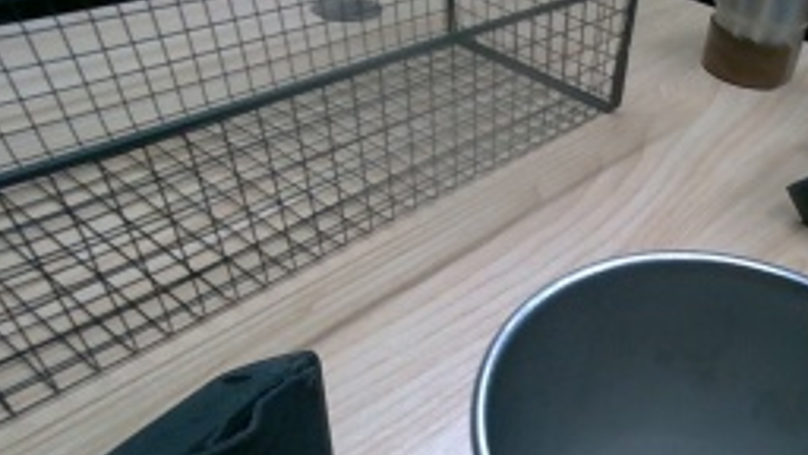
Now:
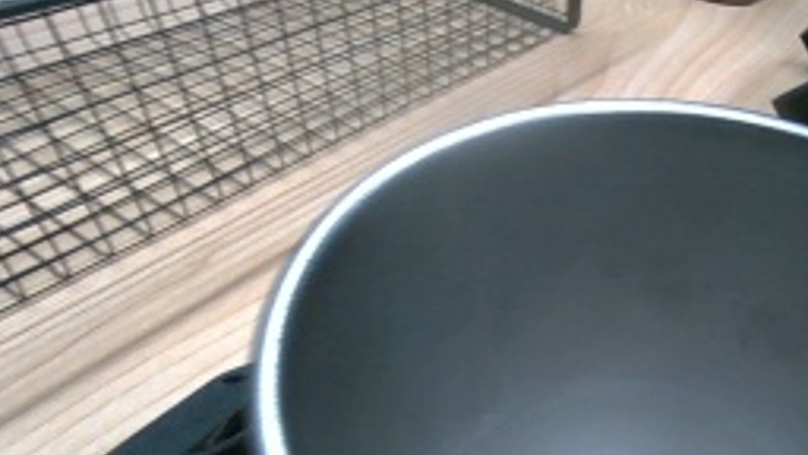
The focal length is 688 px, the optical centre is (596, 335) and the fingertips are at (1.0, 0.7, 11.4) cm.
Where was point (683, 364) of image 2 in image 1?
[704, 423]
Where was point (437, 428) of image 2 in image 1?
out of view
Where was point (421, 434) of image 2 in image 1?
out of view
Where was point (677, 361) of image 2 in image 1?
[700, 421]
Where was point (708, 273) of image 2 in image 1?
[726, 361]
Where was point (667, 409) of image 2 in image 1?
[691, 454]
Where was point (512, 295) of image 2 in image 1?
[590, 371]
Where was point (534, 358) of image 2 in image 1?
[600, 414]
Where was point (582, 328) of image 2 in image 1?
[634, 394]
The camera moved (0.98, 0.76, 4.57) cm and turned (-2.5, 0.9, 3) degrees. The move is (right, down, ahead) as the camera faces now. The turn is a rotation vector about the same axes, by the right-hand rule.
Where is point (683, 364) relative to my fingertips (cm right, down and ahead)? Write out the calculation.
Match in image 1: (704, 423)
Lens distortion: small
Without the rotation = (704, 423) rotated by (2.5, -0.9, -3) degrees = (696, 387)
Disparity in y = 387 - 364 = 23 px
Pixels from centre = 387 - 335 = 52 px
Depth = (focal length · move down - pixels from centre · move ahead) / disparity = (688 · 0.76 - 52 · 4.57) / 23 = (522.88 - 237.64) / 23 = 285.24 / 23 = 12.4 cm
Right of the camera = (x - centre x) · depth / focal length = (683 - 596) · 12.4 / 688 = 1.6 cm
Down from the camera = (y - centre y) · depth / focal length = (364 - 335) · 12.4 / 688 = 0.5 cm
From the fingertips = (right, down, depth) - fingertips = (1.6, 0.5, 12.4) - (1.0, 0.7, 11.4) = (0.6, -0.2, 1.0) cm
Between the fingers? maybe
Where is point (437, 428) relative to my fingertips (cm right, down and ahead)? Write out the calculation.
Match in image 1: out of view, so can't triangulate
Estimated depth ≈ 9.1 cm
Right of the camera = (x - centre x) · depth / focal length = (437 - 596) · 9.1 / 688 = -2.1 cm
Down from the camera = (y - centre y) · depth / focal length = (428 - 335) · 9.1 / 688 = 1.2 cm
From the fingertips = (right, down, depth) - fingertips = (-2.1, 1.2, 9.1) - (1.0, 0.7, 11.4) = (-3.1, 0.5, -2.3) cm
Between the fingers? maybe
